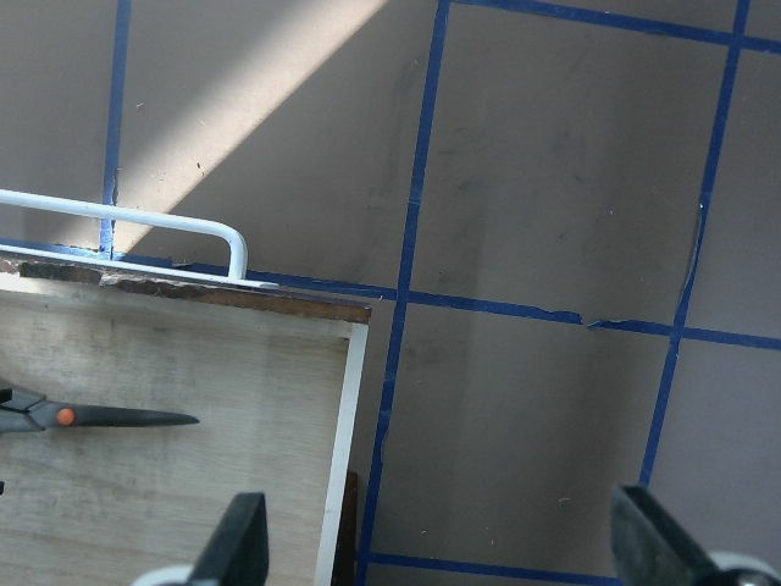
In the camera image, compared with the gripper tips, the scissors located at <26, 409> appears higher.
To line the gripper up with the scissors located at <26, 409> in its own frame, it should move 235 mm left and 30 mm down.
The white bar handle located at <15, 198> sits 288 mm from the gripper's fingertips.
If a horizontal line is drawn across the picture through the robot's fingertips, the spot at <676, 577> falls below it.
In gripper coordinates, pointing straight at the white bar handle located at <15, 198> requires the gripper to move up.
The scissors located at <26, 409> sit 295 mm from the gripper's fingertips.
